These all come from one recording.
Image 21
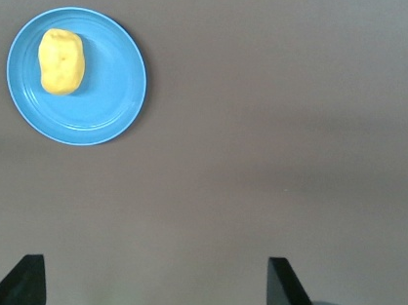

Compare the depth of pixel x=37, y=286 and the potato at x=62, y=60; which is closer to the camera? pixel x=37, y=286
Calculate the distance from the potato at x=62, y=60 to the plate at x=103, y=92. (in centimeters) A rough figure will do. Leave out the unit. 8
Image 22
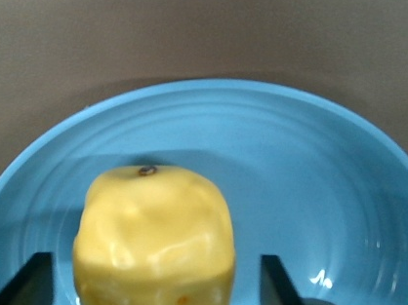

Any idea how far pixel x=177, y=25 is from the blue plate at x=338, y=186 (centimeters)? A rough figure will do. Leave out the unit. 10
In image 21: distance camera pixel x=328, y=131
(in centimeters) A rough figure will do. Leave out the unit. 59
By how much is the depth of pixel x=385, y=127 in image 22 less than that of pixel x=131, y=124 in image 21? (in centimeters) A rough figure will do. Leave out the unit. 41
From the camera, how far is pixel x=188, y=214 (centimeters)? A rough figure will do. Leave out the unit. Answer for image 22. 12
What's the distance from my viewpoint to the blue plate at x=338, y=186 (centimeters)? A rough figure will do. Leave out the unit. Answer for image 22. 17
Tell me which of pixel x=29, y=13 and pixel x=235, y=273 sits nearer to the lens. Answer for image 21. pixel x=29, y=13
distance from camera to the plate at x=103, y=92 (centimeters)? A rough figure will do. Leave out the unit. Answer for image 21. 55
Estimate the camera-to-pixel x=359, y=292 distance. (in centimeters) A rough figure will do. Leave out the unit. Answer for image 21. 69
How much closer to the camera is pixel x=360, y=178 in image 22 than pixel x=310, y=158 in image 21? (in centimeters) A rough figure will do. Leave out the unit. 44
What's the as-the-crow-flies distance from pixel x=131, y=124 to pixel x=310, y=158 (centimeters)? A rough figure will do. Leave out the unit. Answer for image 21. 28
